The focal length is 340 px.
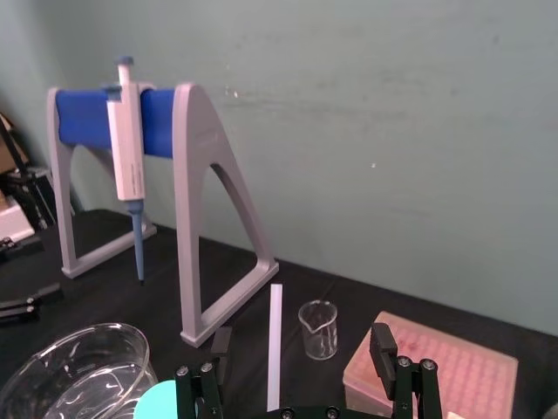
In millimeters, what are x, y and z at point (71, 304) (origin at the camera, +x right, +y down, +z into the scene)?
(-300, 127, 485)

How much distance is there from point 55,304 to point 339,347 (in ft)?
1.33

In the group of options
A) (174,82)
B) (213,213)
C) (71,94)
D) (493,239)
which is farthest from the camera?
(213,213)

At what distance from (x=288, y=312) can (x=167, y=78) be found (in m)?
0.69

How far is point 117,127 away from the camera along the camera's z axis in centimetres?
34.7

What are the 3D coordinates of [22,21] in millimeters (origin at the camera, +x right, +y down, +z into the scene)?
(-835, -622, 1096)

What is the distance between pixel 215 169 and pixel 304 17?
0.38m

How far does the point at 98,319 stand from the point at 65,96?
11.85 inches

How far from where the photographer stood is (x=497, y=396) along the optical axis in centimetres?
25.3

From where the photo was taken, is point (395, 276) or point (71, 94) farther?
point (395, 276)

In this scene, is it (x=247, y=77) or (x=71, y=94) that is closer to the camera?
(x=71, y=94)

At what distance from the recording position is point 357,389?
10.98 inches

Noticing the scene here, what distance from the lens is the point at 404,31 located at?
1.732 ft

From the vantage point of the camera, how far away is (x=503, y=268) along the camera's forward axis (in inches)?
24.06

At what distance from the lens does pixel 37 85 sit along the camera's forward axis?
4.050 feet

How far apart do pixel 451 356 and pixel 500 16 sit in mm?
450

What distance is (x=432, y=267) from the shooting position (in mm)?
692

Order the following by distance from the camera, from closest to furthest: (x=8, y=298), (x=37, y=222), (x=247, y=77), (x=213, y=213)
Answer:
(x=8, y=298) → (x=247, y=77) → (x=213, y=213) → (x=37, y=222)

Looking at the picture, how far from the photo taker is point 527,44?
45.6 cm

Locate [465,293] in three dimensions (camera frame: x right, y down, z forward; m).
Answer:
(0.363, 0.156, 0.677)

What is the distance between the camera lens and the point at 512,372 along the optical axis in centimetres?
26.7

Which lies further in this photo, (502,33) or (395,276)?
(395,276)

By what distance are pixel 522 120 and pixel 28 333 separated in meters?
0.74
